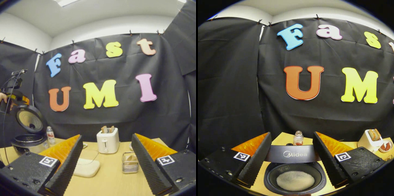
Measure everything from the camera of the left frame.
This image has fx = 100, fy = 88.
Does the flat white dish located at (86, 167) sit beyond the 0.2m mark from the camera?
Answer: Yep.
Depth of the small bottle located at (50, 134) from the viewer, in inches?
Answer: 29.8in, roughly.
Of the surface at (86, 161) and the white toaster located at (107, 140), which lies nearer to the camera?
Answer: The nearer one is the surface at (86, 161).
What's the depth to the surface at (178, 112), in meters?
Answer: I'd say 0.739m.
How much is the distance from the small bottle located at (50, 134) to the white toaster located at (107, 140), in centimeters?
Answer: The distance is about 53.0cm.
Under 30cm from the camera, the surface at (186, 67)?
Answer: Nope.
